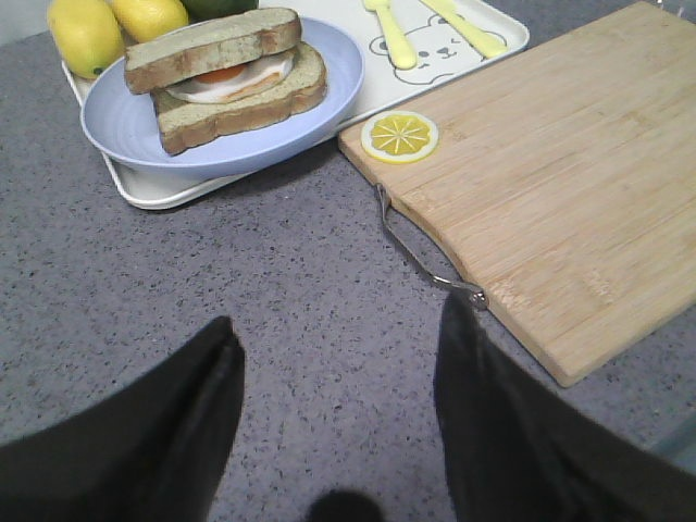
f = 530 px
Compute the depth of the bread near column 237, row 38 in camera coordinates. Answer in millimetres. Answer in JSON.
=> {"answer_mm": 393}
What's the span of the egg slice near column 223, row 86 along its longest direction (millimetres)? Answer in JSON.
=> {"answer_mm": 93}
